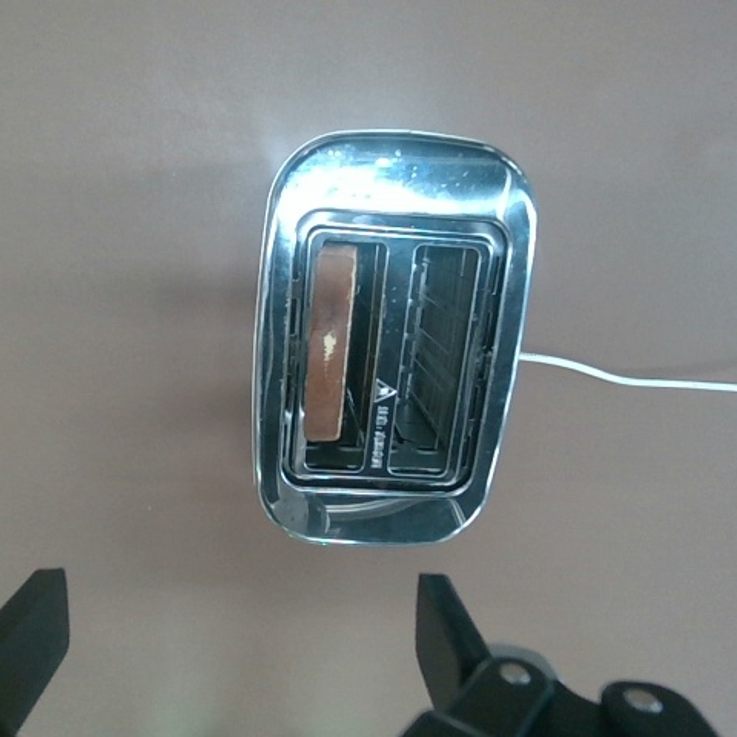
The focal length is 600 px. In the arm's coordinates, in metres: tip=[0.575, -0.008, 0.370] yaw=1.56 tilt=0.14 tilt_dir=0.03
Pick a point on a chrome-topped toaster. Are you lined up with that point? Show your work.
Chrome-topped toaster: pixel (393, 185)
Going straight down, the gripper lands at: (264, 389)
Gap right in the image ≈ 0.072 m
Gap up in the image ≈ 0.115 m
Image right, in the arm's axes = (cos(yaw), sin(yaw)) = (cos(1.56), sin(1.56)) = (0.011, 1.000)
Image up, in the arm's axes = (-sin(yaw), cos(yaw)) = (-1.000, 0.011)
Move = gap right · image right + gap up · image up = 0.072 · (0.011, 1.000) + 0.115 · (-1.000, 0.011) = (-0.114, 0.073) m
New position = tip + move = (0.575, -0.008) + (-0.114, 0.073) = (0.461, 0.065) m
Length of the move = √((-0.114)² + 0.073²) = 0.135 m
Lined up (within 0.02 m)? 0.135 ≥ 0.02, so no
